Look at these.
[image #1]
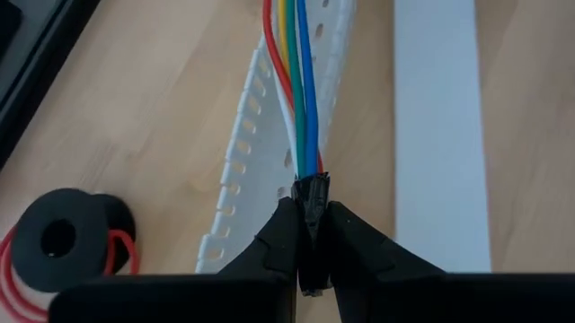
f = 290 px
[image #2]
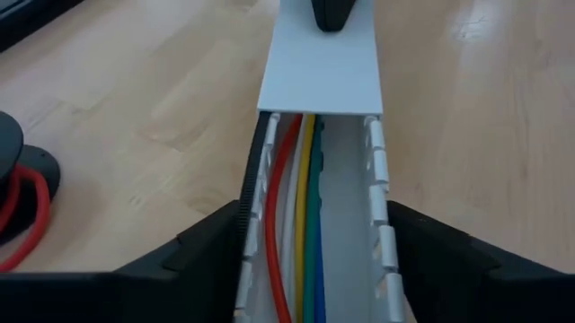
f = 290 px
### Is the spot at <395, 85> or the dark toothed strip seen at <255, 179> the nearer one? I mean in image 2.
The dark toothed strip seen at <255, 179>.

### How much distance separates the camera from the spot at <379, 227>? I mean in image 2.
Approximately 3.6 in.

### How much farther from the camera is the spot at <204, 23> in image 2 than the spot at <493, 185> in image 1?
2.8 in.

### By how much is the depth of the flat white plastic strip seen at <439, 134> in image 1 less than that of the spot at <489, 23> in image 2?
1.5 in.

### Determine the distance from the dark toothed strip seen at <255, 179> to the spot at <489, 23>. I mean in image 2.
Approximately 9.3 in.

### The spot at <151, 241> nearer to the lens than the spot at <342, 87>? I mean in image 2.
No.

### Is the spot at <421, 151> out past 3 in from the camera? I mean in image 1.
Yes.

